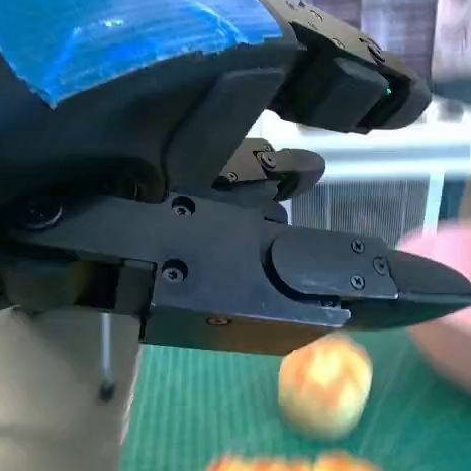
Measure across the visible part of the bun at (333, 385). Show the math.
Actual size ~ 7.0 cm
Edge pixels: (279, 381), (370, 389)
Size in the image = sqrt((370 - 279)**2 + (389 - 381)**2) = 91 px
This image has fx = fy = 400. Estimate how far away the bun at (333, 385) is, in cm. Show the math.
Depth = focal length * actual size / size in the image = 400 * 7.0 / 91 = 30.8 cm
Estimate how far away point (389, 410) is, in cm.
31.5
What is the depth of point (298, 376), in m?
0.301
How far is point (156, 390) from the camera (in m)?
0.345
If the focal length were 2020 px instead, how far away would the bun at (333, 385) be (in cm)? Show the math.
Depth = focal length * actual size / size in the image = 2020 * 7.0 / 91 = 155.4 cm
